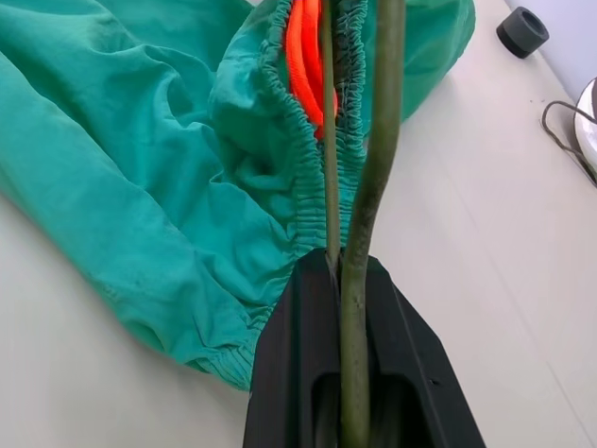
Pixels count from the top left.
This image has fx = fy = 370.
Operator: depth of point 110,127
Robot: 17.4cm
Operator: Verify: the orange tag at 304,54 has smaller depth from the camera than point 76,105. (yes/no)
Robot: yes
Operator: Work out how far point 514,335 is from the camera's viewpoint.
Robot: 29.0cm
Operator: Give the 3D distance separating the orange tag at 304,54 and point 514,335.
Robot: 27.6cm
